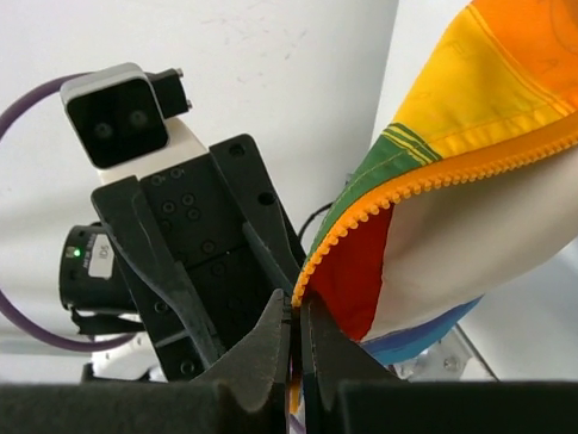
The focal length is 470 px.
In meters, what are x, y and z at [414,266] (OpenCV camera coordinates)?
(0.046, 0.018, 0.170)

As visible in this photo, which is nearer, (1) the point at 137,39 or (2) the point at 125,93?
(2) the point at 125,93

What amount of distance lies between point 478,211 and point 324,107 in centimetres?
56.7

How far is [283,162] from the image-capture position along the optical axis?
0.74 meters

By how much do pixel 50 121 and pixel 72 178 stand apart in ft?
0.29

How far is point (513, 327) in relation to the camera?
307mm

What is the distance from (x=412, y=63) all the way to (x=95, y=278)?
0.41 metres

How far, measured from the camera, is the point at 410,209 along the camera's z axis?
0.17 m

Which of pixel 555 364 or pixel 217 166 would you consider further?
pixel 555 364

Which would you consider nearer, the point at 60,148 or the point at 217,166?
the point at 217,166

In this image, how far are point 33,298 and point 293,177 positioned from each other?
486 mm

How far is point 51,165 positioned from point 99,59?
6.95 inches

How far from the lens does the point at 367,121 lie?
0.72 m

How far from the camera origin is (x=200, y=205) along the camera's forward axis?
20.6 centimetres

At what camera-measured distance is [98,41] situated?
0.64 meters

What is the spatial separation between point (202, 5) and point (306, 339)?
0.63 meters

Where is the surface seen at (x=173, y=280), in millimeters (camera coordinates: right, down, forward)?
(-43, 24, 177)

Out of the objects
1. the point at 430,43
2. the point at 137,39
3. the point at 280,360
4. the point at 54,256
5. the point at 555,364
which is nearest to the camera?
the point at 280,360

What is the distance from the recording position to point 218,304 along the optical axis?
192 millimetres

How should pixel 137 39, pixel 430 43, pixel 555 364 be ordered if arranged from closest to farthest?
pixel 555 364 → pixel 430 43 → pixel 137 39

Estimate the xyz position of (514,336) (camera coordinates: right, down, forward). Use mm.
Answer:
(150, 80, 304)

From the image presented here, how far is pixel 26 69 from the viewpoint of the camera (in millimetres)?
650

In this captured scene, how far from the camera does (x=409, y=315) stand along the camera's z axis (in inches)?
6.76
